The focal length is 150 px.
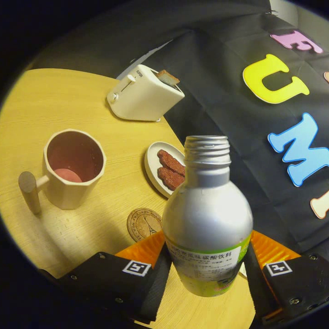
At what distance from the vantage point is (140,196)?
1.035ft

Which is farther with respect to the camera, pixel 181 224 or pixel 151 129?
pixel 151 129

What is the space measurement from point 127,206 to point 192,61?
0.771 metres

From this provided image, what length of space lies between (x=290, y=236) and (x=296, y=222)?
117 millimetres

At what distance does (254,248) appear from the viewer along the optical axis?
8.0 centimetres

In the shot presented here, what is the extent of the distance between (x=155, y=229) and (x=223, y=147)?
0.257 metres

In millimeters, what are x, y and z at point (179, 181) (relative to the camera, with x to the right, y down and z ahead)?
(39, 54, 402)

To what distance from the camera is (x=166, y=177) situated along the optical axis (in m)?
0.384

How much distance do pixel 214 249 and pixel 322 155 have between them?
2.489ft

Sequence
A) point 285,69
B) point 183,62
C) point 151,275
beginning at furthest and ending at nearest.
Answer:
point 183,62, point 285,69, point 151,275

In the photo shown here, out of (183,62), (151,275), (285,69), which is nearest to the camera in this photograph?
(151,275)

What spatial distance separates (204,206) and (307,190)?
749 mm

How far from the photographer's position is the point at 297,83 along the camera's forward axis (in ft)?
1.261

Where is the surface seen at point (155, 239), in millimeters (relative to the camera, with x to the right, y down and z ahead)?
(-13, 75, 119)

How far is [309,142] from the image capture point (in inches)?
16.57

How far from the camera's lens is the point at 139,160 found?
0.389 m

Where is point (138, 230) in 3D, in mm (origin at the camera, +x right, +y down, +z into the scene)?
(-56, 134, 250)

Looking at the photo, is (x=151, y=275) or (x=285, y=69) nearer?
(x=151, y=275)

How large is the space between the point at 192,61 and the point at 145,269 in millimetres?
850

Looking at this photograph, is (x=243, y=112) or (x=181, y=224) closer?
(x=181, y=224)

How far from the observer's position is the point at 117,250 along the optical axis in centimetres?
19.3

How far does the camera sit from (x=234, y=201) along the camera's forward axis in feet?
0.262

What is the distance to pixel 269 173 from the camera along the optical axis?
539 millimetres
